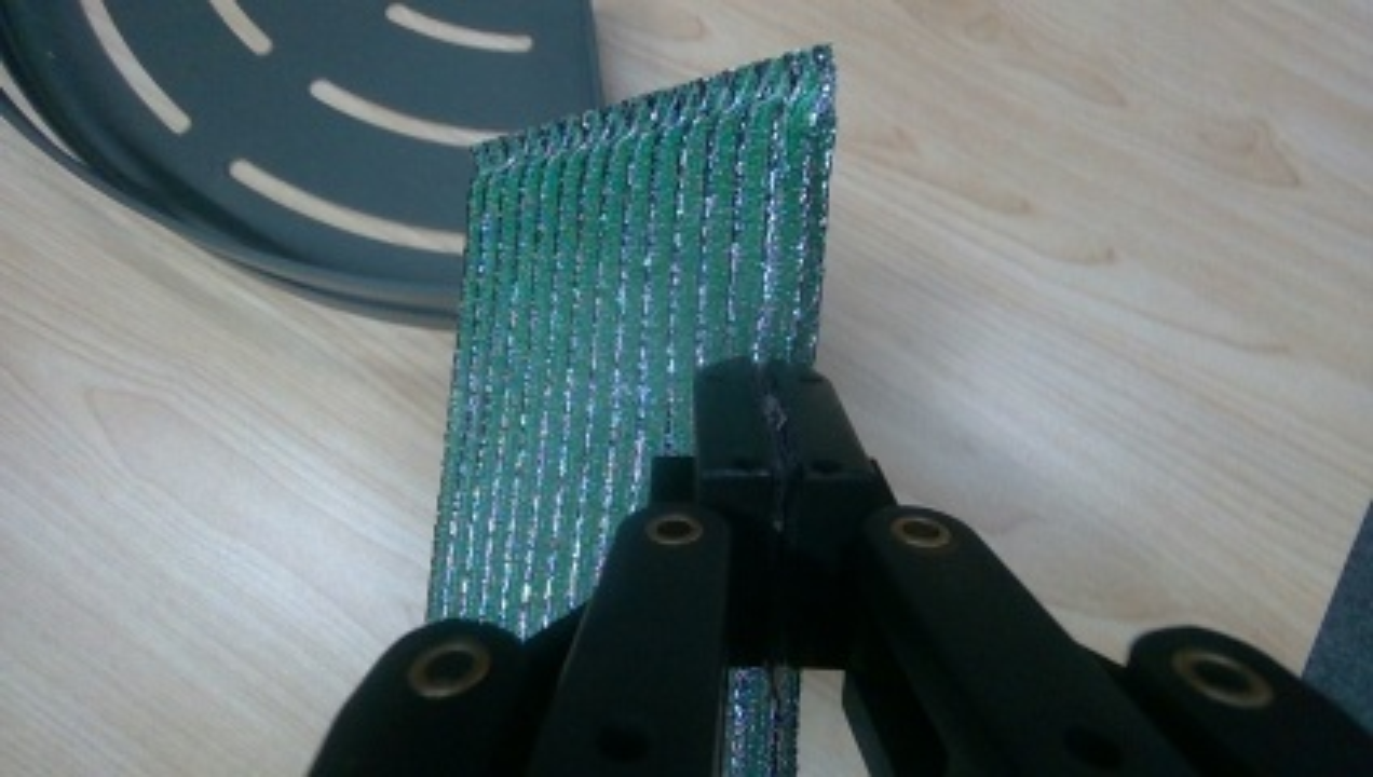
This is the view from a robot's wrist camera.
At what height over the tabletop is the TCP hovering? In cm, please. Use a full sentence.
To bring its tips level with the tabletop, the hand must descend 11.6 centimetres.
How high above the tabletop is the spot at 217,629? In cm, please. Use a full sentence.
Relative to the tabletop, the height of the spot at 217,629 is 0.0 centimetres.
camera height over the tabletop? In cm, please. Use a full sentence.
The camera is 22.7 centimetres above the tabletop.
